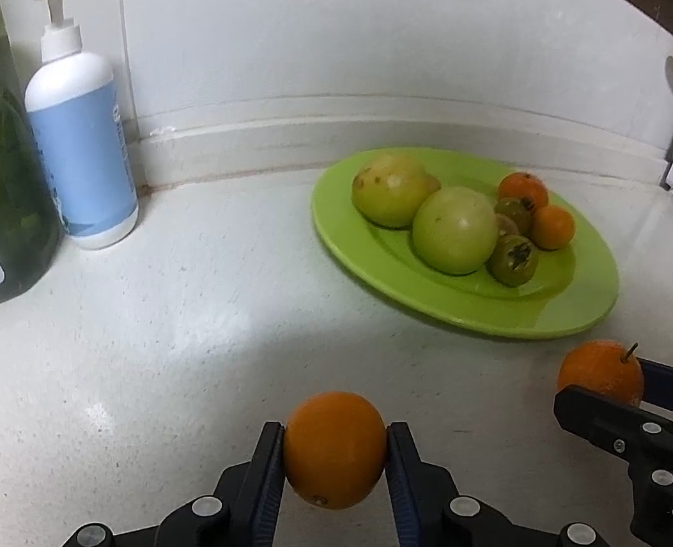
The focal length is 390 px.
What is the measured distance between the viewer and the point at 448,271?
0.720 ft

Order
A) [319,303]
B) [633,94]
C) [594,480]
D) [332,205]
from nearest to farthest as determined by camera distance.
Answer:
[594,480]
[319,303]
[332,205]
[633,94]

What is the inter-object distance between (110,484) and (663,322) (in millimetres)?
364

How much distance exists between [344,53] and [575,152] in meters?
0.302

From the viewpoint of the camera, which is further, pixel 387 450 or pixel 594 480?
pixel 594 480

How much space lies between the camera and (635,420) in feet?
0.314

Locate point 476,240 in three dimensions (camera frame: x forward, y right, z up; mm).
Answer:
(206, 76, 20)

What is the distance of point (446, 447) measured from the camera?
0.149m

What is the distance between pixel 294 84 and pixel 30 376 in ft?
0.931

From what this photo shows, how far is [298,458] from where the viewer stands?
0.097 meters

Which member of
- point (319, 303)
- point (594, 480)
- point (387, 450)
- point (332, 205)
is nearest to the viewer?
point (387, 450)

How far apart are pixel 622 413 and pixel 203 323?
7.61 inches

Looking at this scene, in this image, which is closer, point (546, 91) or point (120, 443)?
point (120, 443)

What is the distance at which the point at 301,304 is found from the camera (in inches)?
8.26

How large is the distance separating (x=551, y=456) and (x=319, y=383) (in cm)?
11.5

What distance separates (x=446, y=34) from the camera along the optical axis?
0.981 ft

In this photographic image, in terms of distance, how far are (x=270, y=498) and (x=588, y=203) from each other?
1.364ft

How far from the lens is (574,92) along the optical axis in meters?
0.362

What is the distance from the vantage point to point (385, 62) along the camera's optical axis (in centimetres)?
30.7

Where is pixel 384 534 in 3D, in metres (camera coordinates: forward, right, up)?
(0.120, 0.018, -0.095)

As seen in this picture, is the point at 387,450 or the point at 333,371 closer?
the point at 387,450

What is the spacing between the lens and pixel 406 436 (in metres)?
0.105

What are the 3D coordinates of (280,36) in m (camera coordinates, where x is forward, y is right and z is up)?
(0.271, -0.043, 0.192)
